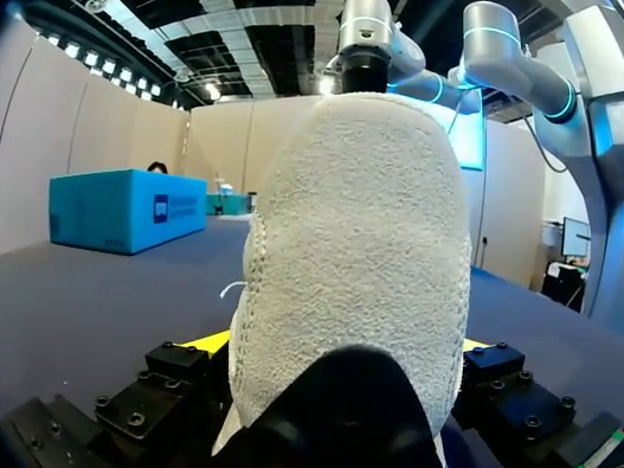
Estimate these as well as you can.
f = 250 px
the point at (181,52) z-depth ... 12.0 ft
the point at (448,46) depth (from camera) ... 9.0 ft
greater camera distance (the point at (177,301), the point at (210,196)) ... The point at (210,196)
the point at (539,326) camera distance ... 0.5 ft
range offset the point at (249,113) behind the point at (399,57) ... 6.3 ft
